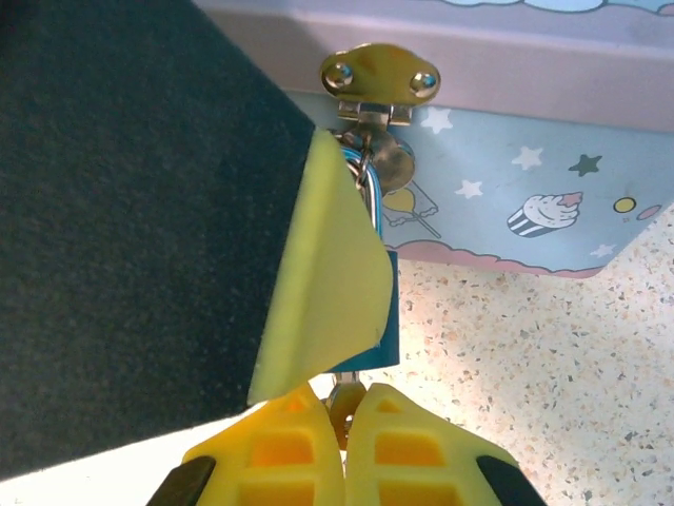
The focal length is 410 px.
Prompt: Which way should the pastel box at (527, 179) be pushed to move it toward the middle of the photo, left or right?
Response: left

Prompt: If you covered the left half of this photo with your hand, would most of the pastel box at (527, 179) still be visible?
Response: yes

